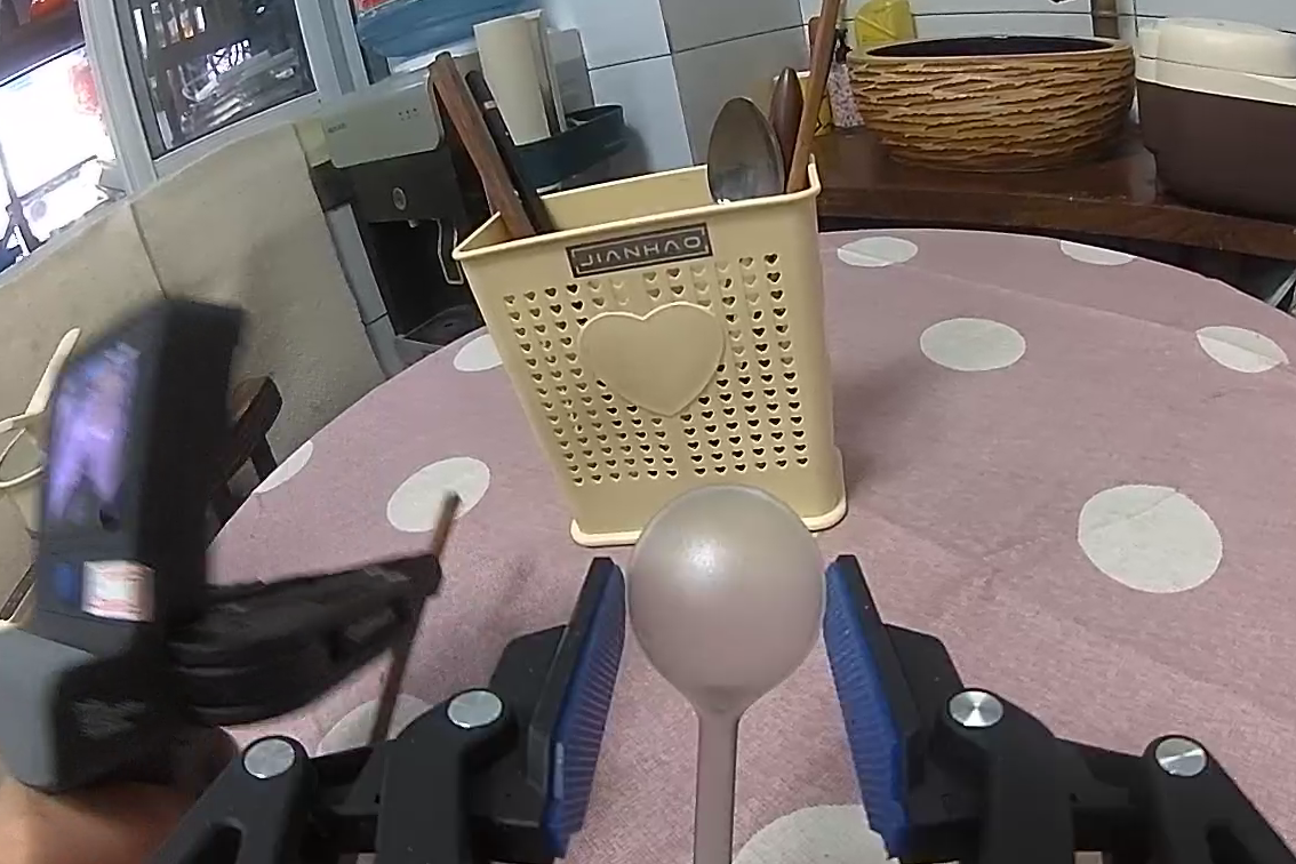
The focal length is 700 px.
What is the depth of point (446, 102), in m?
0.286
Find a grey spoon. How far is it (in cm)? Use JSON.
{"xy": [727, 609], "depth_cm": 11.7}
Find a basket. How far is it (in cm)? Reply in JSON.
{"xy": [658, 358], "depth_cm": 27.1}
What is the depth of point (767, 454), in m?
0.296
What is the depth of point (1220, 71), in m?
0.466
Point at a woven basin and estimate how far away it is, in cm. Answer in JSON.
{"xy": [990, 95], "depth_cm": 66.6}
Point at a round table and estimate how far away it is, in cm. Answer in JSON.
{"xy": [1127, 575], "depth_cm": 24.7}
